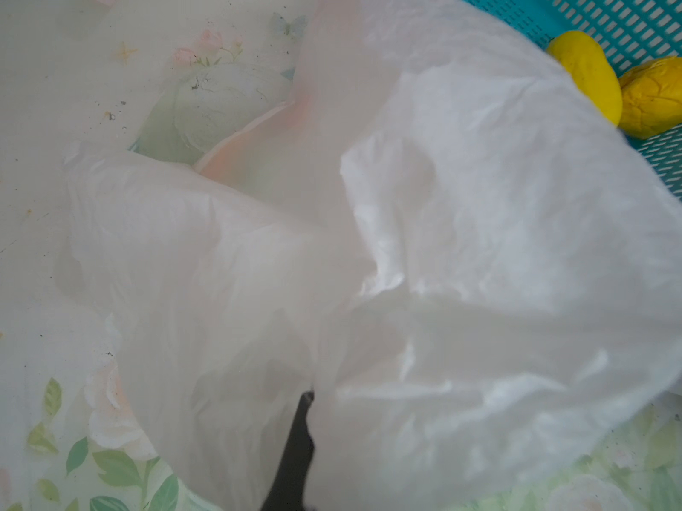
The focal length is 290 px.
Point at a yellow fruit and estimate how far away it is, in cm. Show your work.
Pixel: (573, 48)
Edge pixels: (561, 35), (622, 104)
Size in pixels = sqrt((622 - 561)**2 + (104 - 35)**2) = 92 px
Physical size ~ 9.3 cm
Distance from the camera = focal length * physical size / size in pixels = 290 * 9.3 / 92 = 29.3 cm
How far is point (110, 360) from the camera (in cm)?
27.8
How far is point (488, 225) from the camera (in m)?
0.063
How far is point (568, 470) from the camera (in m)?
0.272
